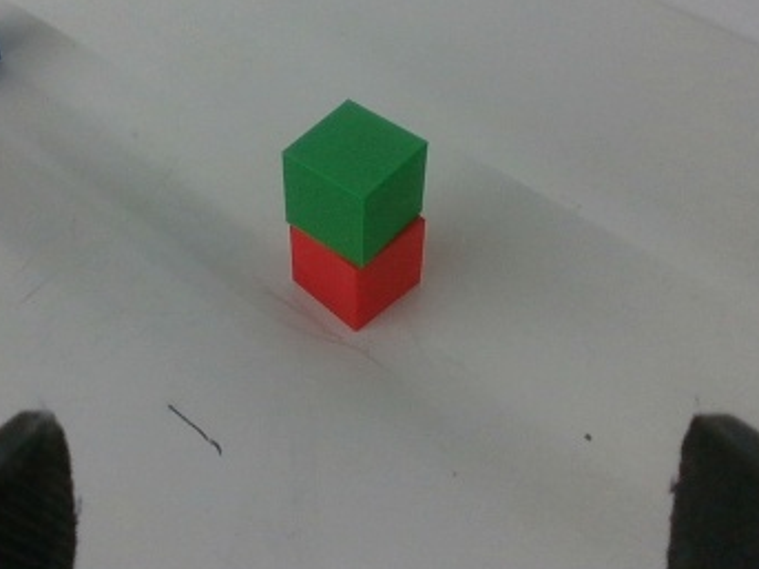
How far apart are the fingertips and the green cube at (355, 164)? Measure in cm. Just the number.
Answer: 34.7
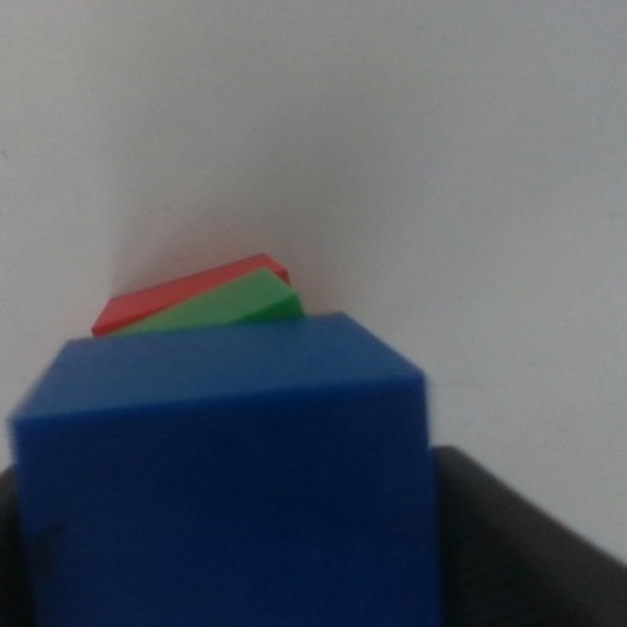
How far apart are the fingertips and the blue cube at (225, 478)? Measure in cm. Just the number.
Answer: 2.2
